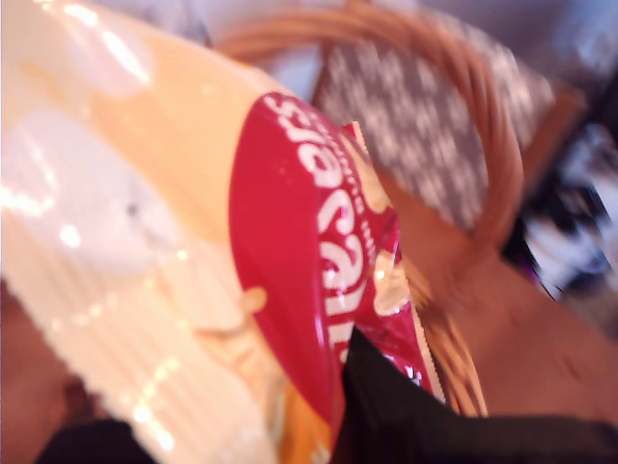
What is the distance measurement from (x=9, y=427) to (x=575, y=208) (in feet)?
4.302

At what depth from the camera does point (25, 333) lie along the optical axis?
0.315 meters

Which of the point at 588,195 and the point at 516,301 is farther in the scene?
the point at 588,195

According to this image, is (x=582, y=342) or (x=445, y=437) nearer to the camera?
(x=445, y=437)

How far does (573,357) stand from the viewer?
0.405 meters

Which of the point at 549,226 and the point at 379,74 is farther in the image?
the point at 549,226

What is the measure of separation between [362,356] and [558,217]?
4.107ft

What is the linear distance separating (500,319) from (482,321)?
2.2cm

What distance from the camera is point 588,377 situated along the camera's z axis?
1.281 ft

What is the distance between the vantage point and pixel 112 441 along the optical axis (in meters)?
0.055

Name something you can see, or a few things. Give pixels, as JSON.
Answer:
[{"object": "handle", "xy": [463, 87]}, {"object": "red bag", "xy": [319, 262]}]

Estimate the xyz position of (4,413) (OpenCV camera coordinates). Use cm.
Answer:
(-19.5, 11.0, 27.2)

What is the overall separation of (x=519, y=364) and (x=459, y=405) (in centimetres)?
21.1

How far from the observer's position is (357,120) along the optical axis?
594mm

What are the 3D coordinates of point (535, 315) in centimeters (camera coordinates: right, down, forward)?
(21.8, 7.8, 43.6)

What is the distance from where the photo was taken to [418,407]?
0.078m

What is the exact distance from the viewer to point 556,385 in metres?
0.378

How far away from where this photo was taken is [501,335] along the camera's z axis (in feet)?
1.335
